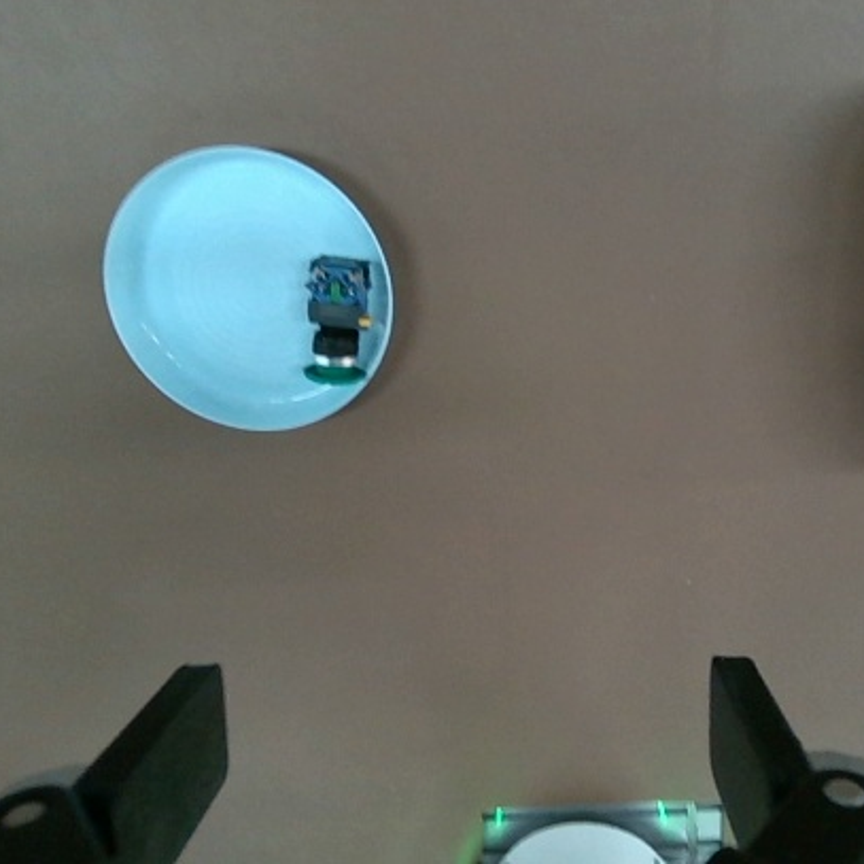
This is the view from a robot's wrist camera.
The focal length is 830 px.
Query: Tell me the sideways distance I'd have to cover to line up with the light blue plate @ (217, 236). Measure in centimetres. Leave out the unit. Use signs: + is right.
Result: -18.8
